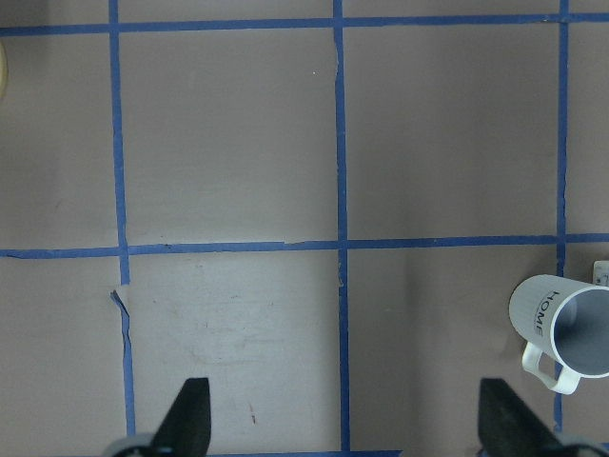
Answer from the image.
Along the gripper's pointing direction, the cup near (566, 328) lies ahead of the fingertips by 32 centimeters.
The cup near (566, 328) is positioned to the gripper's right.
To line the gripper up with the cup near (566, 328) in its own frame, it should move 27 centimeters to the right and 9 centimeters down.
